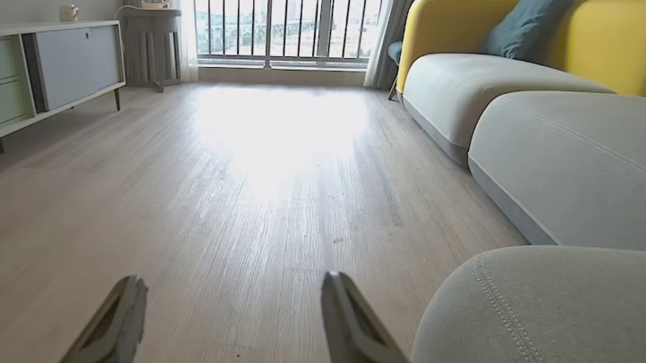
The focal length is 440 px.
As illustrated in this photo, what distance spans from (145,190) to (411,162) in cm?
108.7

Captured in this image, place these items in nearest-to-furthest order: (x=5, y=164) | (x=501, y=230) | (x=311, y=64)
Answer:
(x=501, y=230), (x=5, y=164), (x=311, y=64)

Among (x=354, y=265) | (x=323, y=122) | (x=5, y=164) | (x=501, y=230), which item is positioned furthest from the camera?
(x=323, y=122)

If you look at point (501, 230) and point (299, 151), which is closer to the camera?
point (501, 230)

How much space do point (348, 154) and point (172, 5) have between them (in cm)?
211.1

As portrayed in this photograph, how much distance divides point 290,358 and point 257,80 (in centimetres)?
314.0

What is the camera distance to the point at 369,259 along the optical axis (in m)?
1.181

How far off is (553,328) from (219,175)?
54.95 inches

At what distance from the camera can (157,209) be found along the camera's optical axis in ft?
4.419

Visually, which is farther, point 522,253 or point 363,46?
point 363,46

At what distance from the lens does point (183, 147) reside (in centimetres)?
196.2

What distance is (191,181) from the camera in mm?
1591

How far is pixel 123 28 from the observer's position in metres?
3.031

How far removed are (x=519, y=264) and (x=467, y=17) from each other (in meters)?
2.549

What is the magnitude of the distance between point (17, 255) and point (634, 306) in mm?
1223

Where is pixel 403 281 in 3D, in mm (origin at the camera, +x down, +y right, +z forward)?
(241, 187, 1106)

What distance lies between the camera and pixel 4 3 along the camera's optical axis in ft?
6.448

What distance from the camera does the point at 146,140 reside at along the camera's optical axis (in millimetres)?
2032

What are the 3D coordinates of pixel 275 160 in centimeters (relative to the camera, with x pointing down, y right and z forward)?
(-8.8, -20.4, 187.4)

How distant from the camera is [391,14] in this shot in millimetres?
3622

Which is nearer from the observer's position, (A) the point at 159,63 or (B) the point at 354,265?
(B) the point at 354,265

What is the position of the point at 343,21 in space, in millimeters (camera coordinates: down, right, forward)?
(-1339, 147, 3911)

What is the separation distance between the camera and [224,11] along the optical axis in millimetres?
3703
